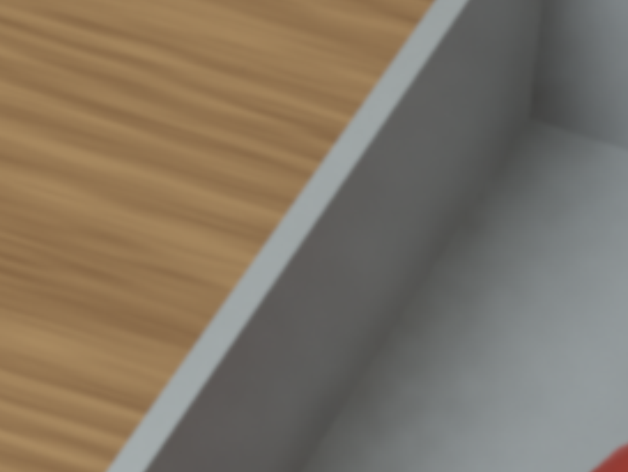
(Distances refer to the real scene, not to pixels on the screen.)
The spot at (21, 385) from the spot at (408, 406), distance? Taking depth into account, the spot at (21, 385) and the spot at (408, 406) are 0.083 meters apart.
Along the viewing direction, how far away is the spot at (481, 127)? The camera sees the spot at (481, 127) at a depth of 0.794 meters.
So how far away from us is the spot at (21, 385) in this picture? The spot at (21, 385) has a depth from the camera of 0.766 meters.
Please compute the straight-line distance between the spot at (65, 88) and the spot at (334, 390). Between the spot at (65, 88) and the spot at (334, 390), the distance is 0.126 meters.
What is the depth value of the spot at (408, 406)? Relative to the camera, the spot at (408, 406) sits at a depth of 0.762 meters.
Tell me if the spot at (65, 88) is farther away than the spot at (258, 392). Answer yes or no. yes
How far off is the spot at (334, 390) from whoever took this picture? The spot at (334, 390) has a depth from the camera of 0.750 meters.
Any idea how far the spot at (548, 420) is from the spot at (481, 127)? The straight-line distance between the spot at (548, 420) and the spot at (481, 127) is 0.073 meters.
